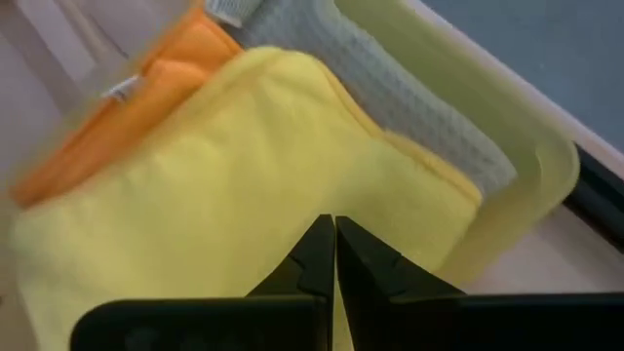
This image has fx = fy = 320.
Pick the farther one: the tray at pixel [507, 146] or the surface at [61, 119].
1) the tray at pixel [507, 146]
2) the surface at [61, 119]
2
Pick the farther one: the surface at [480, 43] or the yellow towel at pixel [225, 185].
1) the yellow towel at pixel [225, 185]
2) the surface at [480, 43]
2
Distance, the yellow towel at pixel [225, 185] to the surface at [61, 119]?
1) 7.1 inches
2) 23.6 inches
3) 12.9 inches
1
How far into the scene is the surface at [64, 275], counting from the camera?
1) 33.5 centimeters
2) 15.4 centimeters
2
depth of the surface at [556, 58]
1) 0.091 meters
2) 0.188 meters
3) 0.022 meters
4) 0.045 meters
2
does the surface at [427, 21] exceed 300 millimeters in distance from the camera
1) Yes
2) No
2
